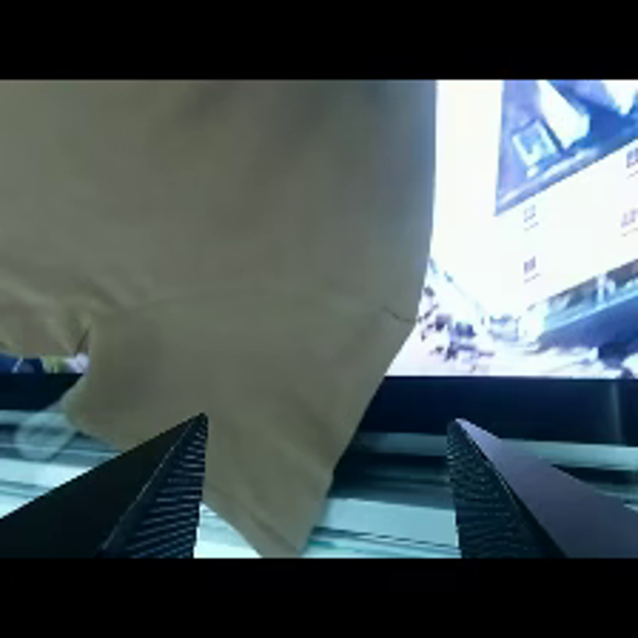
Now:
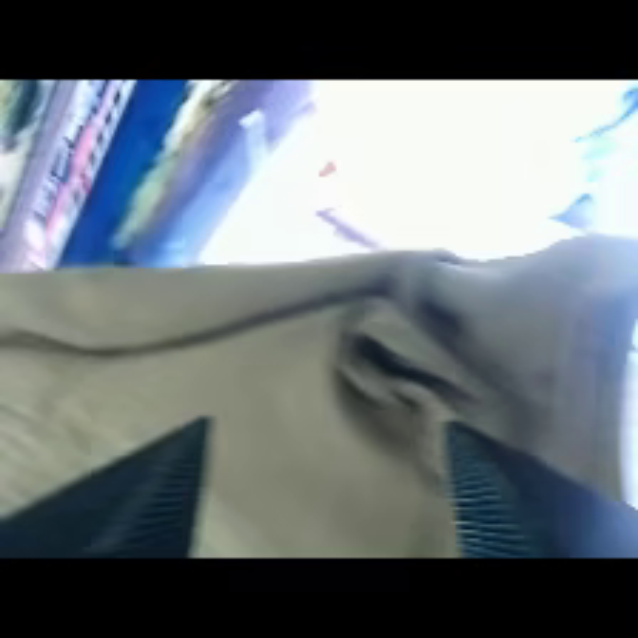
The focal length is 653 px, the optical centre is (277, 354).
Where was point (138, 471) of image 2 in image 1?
on the gripper
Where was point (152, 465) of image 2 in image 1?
on the gripper
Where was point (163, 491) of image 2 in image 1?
on the gripper
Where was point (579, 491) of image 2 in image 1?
on the gripper
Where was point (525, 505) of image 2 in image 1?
on the gripper
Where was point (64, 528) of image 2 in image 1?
on the gripper
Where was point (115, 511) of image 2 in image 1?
on the gripper
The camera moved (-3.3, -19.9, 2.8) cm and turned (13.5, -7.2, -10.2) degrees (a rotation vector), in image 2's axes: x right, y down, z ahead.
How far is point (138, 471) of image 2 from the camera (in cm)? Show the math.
Same point in image 1: it moves with the camera, so can't triangulate
Estimated depth ≈ 13.9 cm
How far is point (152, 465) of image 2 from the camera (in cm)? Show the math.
Same point in image 1: it moves with the camera, so can't triangulate
Estimated depth ≈ 14.2 cm
